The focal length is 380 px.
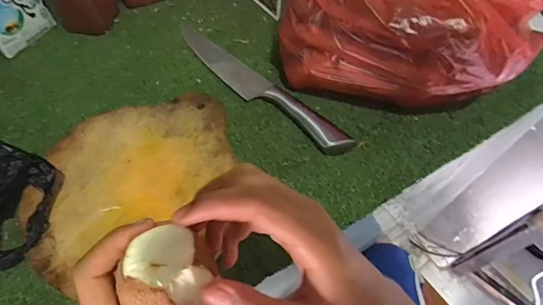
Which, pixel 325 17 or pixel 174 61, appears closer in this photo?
pixel 325 17

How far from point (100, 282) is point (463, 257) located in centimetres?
138.1

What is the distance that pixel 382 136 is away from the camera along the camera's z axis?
48.6 centimetres

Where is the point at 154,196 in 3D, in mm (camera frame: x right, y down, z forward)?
(-127, 48, 397)

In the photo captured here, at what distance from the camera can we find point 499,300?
129.7 cm

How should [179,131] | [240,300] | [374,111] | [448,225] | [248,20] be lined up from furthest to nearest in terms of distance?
[448,225] → [248,20] → [374,111] → [179,131] → [240,300]

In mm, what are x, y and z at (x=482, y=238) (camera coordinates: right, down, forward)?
(621, 256, 1182)

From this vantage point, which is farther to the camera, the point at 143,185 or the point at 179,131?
the point at 179,131

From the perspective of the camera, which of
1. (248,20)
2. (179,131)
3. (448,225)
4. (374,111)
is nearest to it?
(179,131)

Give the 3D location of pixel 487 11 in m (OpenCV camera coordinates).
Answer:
(0.187, -0.123, 0.355)

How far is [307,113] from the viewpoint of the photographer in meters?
0.475

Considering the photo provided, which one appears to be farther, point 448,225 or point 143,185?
point 448,225

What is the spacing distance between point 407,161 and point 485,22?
168mm

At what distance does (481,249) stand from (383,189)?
3.313 feet

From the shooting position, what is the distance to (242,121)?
48.4 cm

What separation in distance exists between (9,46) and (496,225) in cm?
124.4

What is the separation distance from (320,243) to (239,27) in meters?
0.469

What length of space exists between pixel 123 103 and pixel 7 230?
20.7cm

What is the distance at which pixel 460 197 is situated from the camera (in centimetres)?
118.3

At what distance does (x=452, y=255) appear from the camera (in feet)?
4.468

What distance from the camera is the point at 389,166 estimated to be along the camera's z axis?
18.17 inches

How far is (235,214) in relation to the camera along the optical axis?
189mm

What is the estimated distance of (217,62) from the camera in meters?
0.539
